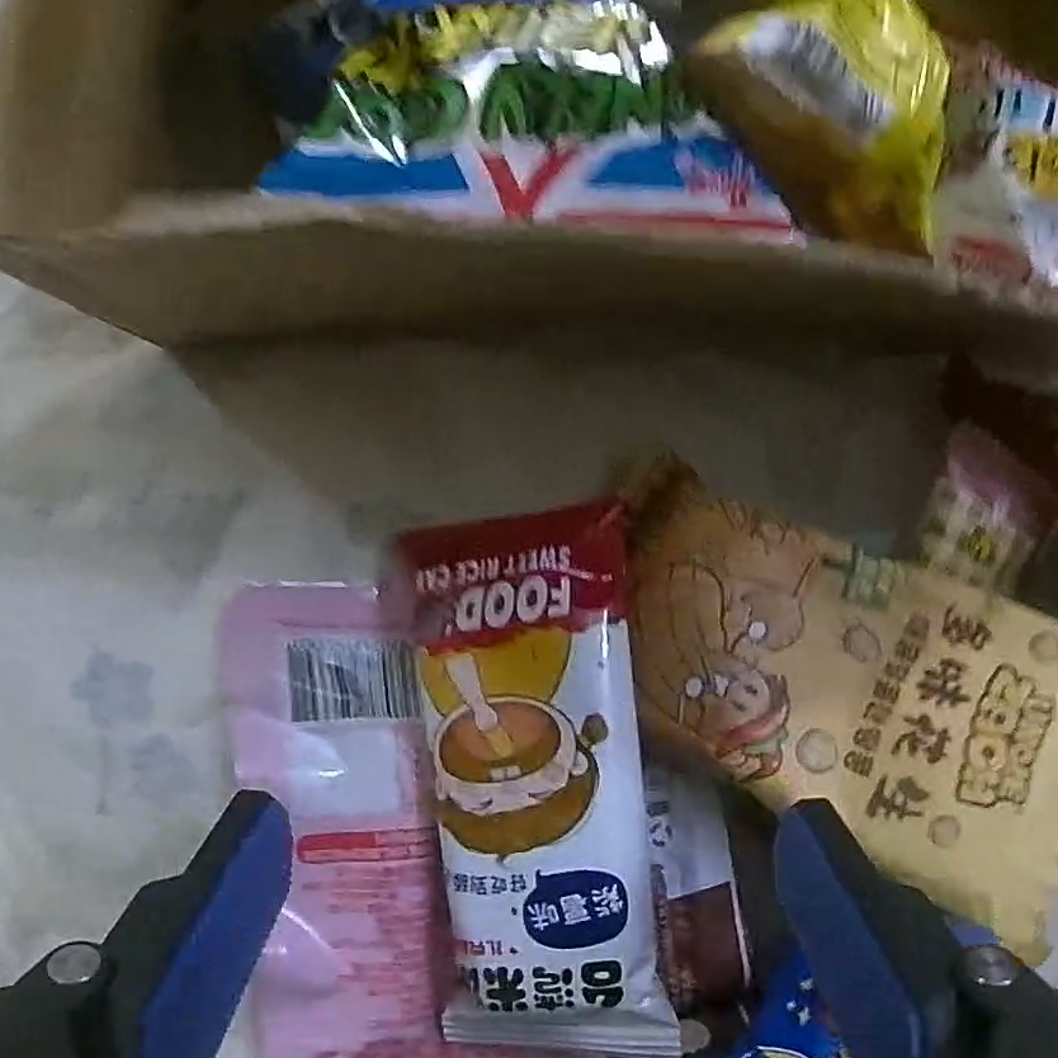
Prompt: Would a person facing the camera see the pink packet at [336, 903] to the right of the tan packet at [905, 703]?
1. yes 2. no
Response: 1

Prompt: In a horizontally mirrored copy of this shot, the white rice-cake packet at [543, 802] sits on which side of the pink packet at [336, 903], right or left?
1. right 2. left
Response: 2

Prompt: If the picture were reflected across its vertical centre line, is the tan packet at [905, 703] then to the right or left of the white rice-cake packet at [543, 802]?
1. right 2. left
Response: 2

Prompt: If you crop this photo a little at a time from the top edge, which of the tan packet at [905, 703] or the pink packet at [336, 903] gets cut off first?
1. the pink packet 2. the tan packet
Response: 2

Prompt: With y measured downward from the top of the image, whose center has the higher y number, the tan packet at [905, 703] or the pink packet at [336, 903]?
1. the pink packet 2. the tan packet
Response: 1

